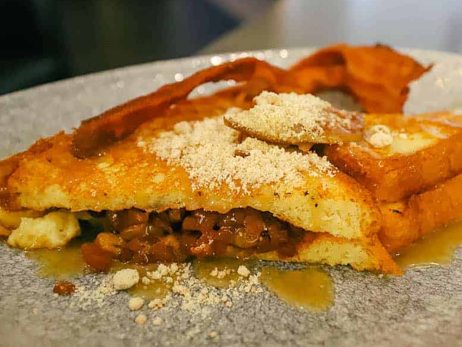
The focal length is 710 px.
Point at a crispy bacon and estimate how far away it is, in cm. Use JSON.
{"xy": [260, 75], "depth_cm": 25.4}
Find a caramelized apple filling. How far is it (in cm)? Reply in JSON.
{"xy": [188, 236], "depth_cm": 20.8}
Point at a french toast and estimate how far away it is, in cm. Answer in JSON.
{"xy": [261, 169], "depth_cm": 20.3}
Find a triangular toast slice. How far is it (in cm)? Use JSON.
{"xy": [187, 199], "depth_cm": 20.3}
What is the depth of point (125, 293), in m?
0.194
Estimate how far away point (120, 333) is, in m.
0.177
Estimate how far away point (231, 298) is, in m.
0.193
